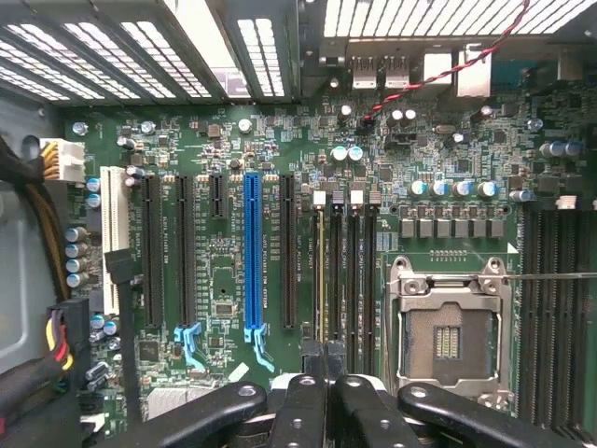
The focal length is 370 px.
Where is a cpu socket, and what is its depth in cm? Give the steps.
Position in the image: (452, 333)
Edge pixels: (390, 327), (510, 328)
Size in pixels = sqrt((510 - 390)^2 + (328 - 327)^2) = 120 px
Actual size ≈ 7.2 cm
Distance = focal length * actual size / size in pixels = 370 * 7.2 / 120 = 22.2 cm
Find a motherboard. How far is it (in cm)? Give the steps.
Position in the image: (281, 228)
Edge pixels: (72, 268), (586, 255)
Size in pixels = sqrt((586 - 72)^2 + (268 - 255)^2) = 514 px
Actual size ≈ 30.6 cm
Distance = focal length * actual size / size in pixels = 370 * 30.6 / 514 = 22.0 cm
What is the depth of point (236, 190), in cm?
22.0
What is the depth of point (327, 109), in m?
0.22
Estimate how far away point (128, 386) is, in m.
0.22
